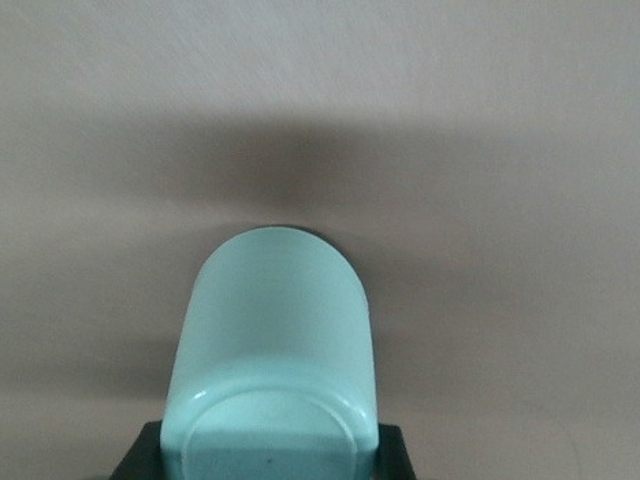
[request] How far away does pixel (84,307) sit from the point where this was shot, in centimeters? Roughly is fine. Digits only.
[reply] 21
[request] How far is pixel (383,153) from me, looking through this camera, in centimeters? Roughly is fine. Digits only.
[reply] 20
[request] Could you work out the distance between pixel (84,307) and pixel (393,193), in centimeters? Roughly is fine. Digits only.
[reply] 13
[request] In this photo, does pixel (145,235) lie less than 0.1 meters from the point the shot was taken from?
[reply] Nope
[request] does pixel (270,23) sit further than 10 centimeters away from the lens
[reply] Yep
